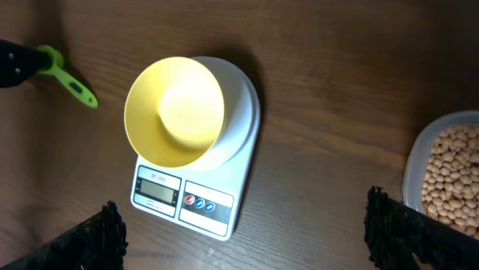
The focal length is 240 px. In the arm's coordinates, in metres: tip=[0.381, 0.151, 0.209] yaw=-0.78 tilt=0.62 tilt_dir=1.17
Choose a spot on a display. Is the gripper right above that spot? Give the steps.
Display: at (150, 188)
Spot straight below the gripper: (282, 185)
Gap right in the picture ≈ -0.174 m
Gap up in the picture ≈ -0.008 m
Picture right, in the arm's axes = (cos(yaw), sin(yaw)) = (cos(-0.78), sin(-0.78)) = (0.711, -0.703)
Picture up, in the arm's axes = (-sin(yaw), cos(yaw)) = (0.703, 0.711)
Move = gap right × picture right + gap up × picture up = -0.174 × (0.711, -0.703) + (-0.008) × (0.703, 0.711) = (-0.129, 0.117) m
New position = tip + move = (0.381, 0.151) + (-0.129, 0.117) = (0.252, 0.268) m
Distance to move = √((-0.129)² + 0.117²) = 0.174 m
Lined up (within 0.02 m)? 0.174 ≥ 0.02, so no
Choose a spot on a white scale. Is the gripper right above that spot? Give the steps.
White scale: at (190, 196)
Spot straight below the gripper: (282, 185)
Gap right in the picture ≈ -0.115 m
Gap up in the picture ≈ -0.015 m
Picture right, in the arm's axes = (cos(yaw), sin(yaw)) = (cos(-0.78), sin(-0.78)) = (0.711, -0.703)
Picture up, in the arm's axes = (-sin(yaw), cos(yaw)) = (0.703, 0.711)
Move = gap right × picture right + gap up × picture up = -0.115 × (0.711, -0.703) + (-0.015) × (0.703, 0.711) = (-0.092, 0.070) m
New position = tip + move = (0.381, 0.151) + (-0.092, 0.070) = (0.289, 0.221) m
Distance to move = √((-0.092)² + 0.070²) = 0.116 m
Lined up (within 0.02 m)? 0.116 ≥ 0.02, so no
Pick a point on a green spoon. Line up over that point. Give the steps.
Green spoon: at (70, 82)
Spot straight below the gripper: (282, 185)
Gap right in the picture ≈ -0.329 m
Gap up in the picture ≈ 0.152 m
Picture right, in the arm's axes = (cos(yaw), sin(yaw)) = (cos(-0.78), sin(-0.78)) = (0.711, -0.703)
Picture up, in the arm's axes = (-sin(yaw), cos(yaw)) = (0.703, 0.711)
Move = gap right × picture right + gap up × picture up = -0.329 × (0.711, -0.703) + 0.152 × (0.703, 0.711) = (-0.127, 0.339) m
New position = tip + move = (0.381, 0.151) + (-0.127, 0.339) = (0.254, 0.490) m
Distance to move = √((-0.127)² + 0.339²) = 0.362 m
Already lined up (within 0.02 m)? 0.362 ≥ 0.02, so no
